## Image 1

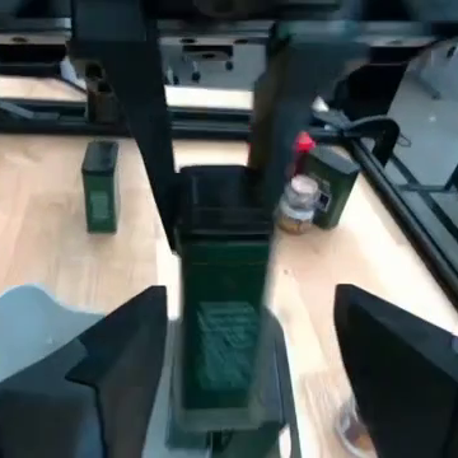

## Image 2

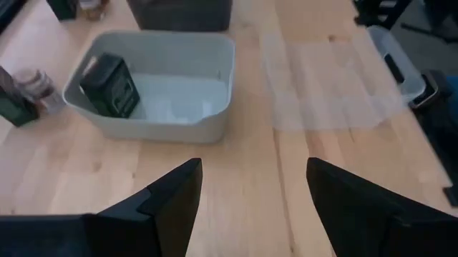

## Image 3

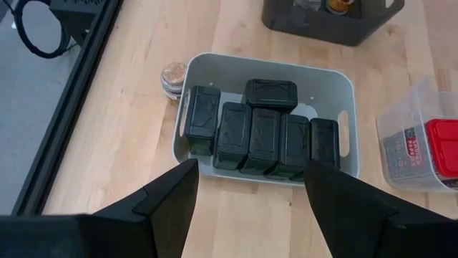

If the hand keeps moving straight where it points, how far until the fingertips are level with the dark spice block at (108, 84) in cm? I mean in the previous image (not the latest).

17.9 centimeters

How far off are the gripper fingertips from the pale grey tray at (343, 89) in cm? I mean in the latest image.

22.4 centimeters

